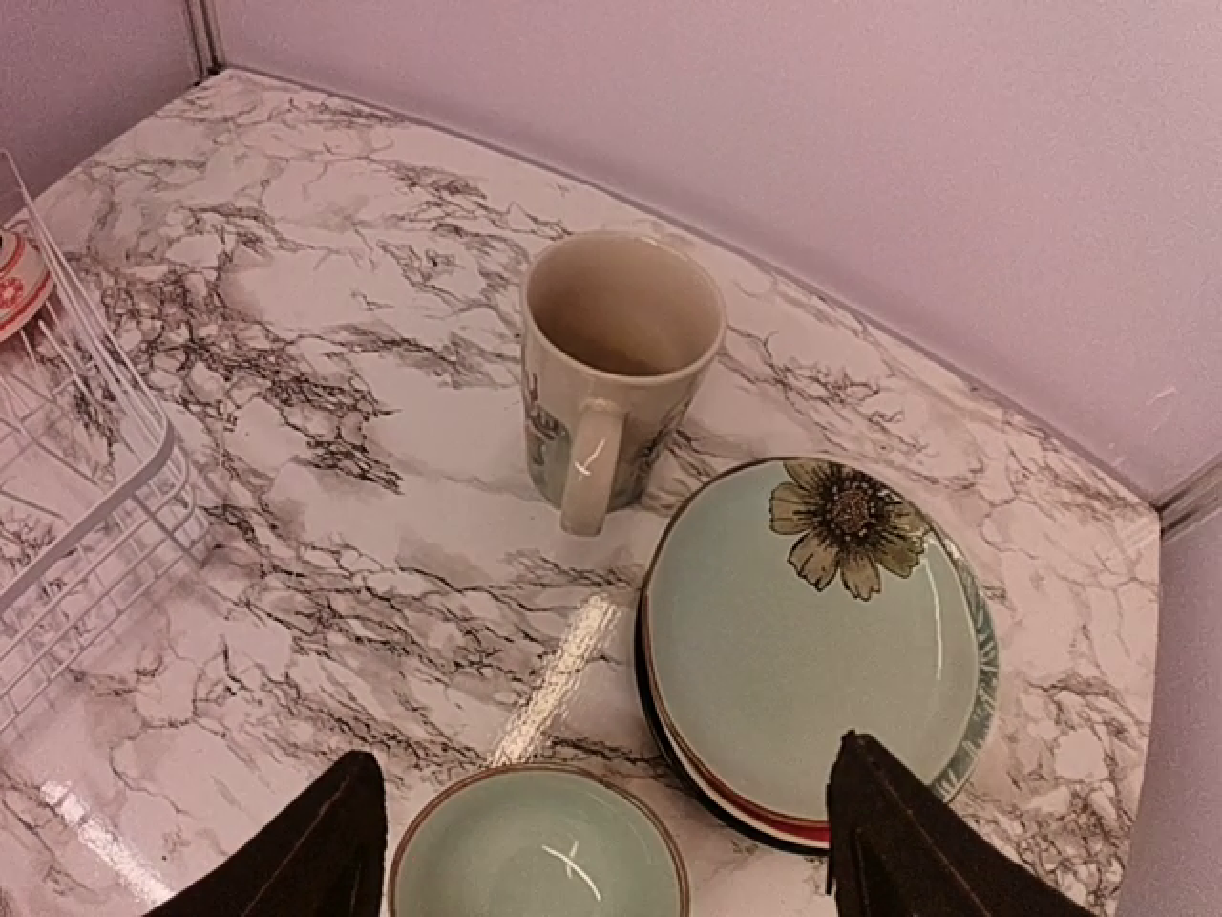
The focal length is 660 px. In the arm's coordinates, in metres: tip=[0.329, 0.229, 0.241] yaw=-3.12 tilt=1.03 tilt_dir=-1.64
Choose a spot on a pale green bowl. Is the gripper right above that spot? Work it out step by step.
Pale green bowl: pixel (539, 851)
Where the gripper would land: (536, 814)
Gap right in the image ≈ 0.003 m
Gap up in the image ≈ -0.017 m
Image right, in the arm's axes = (cos(yaw), sin(yaw)) = (cos(-3.12), sin(-3.12)) = (-1.000, -0.022)
Image up, in the arm's axes = (-sin(yaw), cos(yaw)) = (0.022, -1.000)
Move = gap right × image right + gap up × image up = 0.003 × (-1.000, -0.022) + (-0.017) × (0.022, -1.000) = (-0.003, 0.017) m
Target = tip + move = (0.329, 0.229) + (-0.003, 0.017) = (0.326, 0.246) m
Distance to move = √((-0.003)² + 0.017²) = 0.017 m
Lined up (within 0.02 m)? 0.017 < 0.02, so yes
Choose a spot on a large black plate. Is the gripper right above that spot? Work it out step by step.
Large black plate: pixel (661, 736)
Where the gripper would land: (536, 814)
Gap right in the image ≈ 0.058 m
Gap up in the image ≈ 0.036 m
Image right, in the arm's axes = (cos(yaw), sin(yaw)) = (cos(-3.12), sin(-3.12)) = (-1.000, -0.022)
Image up, in the arm's axes = (-sin(yaw), cos(yaw)) = (0.022, -1.000)
Move = gap right × image right + gap up × image up = 0.058 × (-1.000, -0.022) + 0.036 × (0.022, -1.000) = (-0.057, -0.037) m
Target = tip + move = (0.329, 0.229) + (-0.057, -0.037) = (0.272, 0.192) m
Distance to move = √((-0.057)² + (-0.037)²) = 0.068 m
Lined up (within 0.02 m)? 0.068 ≥ 0.02, so no
